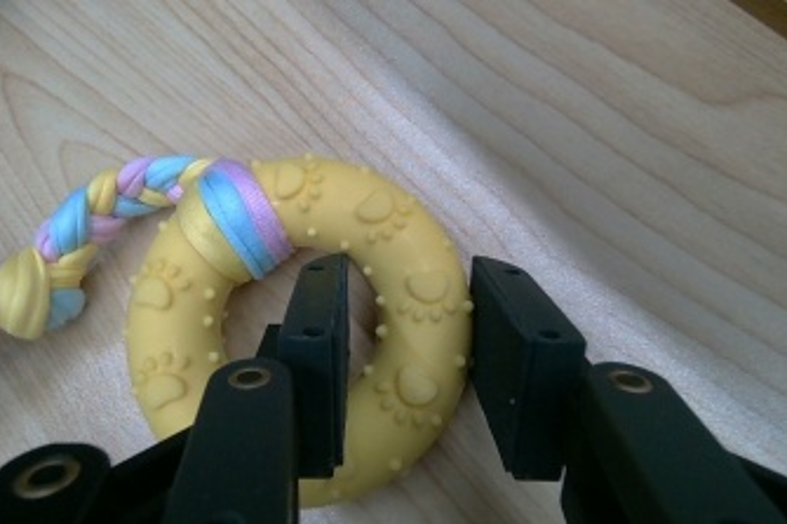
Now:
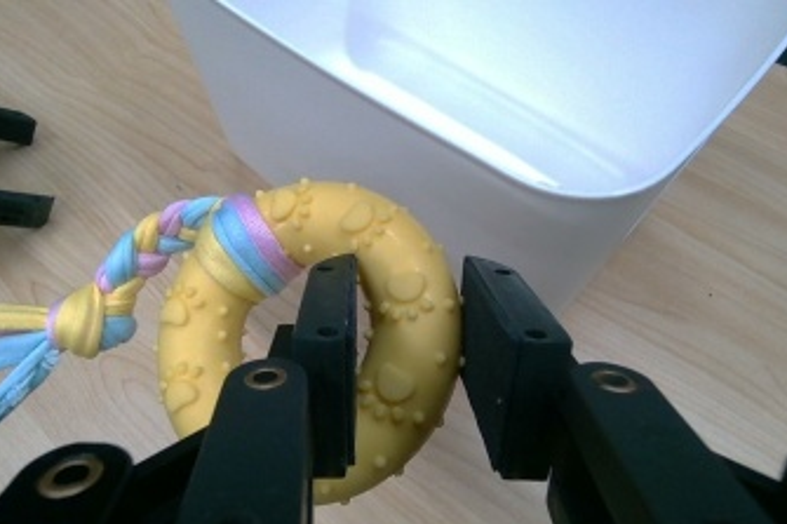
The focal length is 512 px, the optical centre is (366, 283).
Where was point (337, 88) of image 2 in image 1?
out of view
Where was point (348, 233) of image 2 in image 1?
moved
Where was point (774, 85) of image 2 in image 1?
out of view
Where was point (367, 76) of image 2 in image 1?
out of view
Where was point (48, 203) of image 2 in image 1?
out of view
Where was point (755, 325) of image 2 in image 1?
out of view
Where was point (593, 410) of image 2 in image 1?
on the gripper
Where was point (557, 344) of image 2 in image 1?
on the gripper
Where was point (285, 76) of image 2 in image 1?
out of view
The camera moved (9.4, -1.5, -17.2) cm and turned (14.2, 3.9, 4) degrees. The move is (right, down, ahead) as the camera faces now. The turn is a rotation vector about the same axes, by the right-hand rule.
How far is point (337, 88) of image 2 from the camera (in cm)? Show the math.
Match in image 1: out of view, so can't triangulate
Depth ≈ 17.9 cm
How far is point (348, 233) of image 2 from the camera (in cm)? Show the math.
Match in image 1: it moved, so can't triangulate
Depth ≈ 11.4 cm
